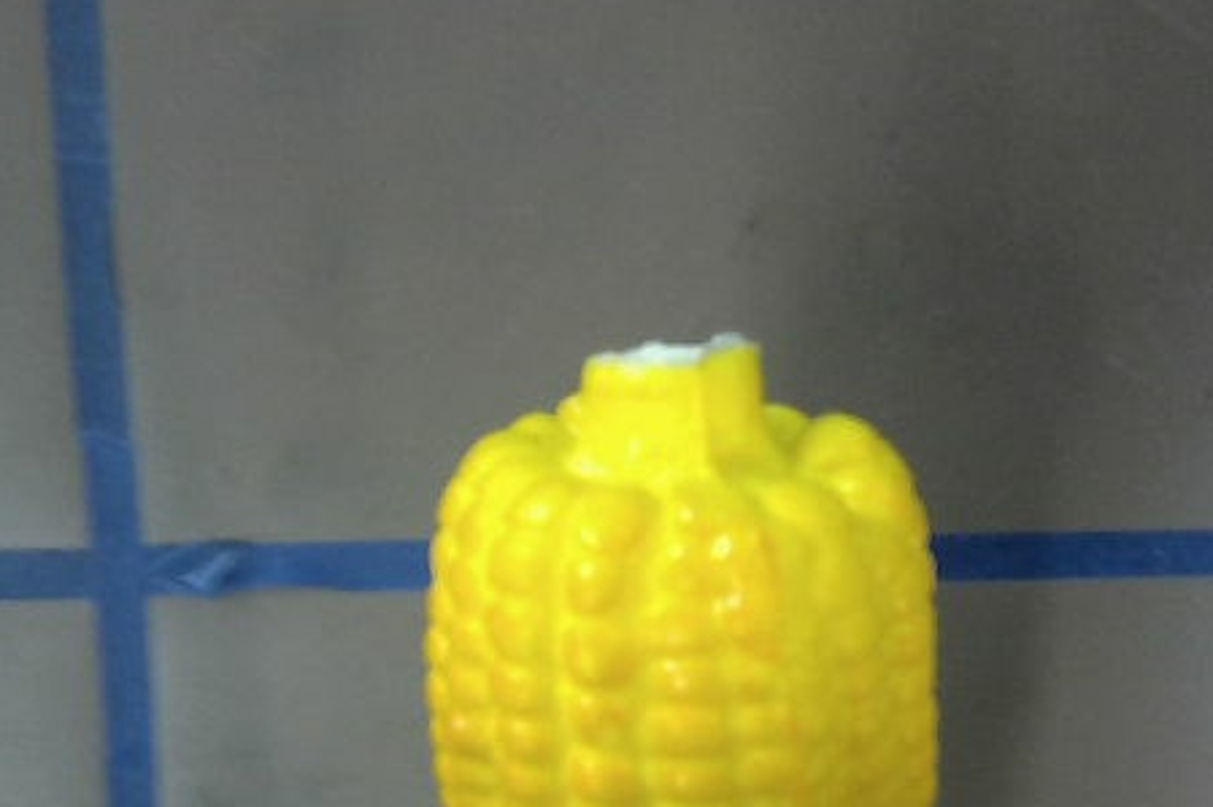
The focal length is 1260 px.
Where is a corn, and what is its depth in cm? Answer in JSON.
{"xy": [679, 641], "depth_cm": 10.6}
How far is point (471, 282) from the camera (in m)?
0.239
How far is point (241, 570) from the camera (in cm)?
24.4
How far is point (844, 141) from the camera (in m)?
0.241
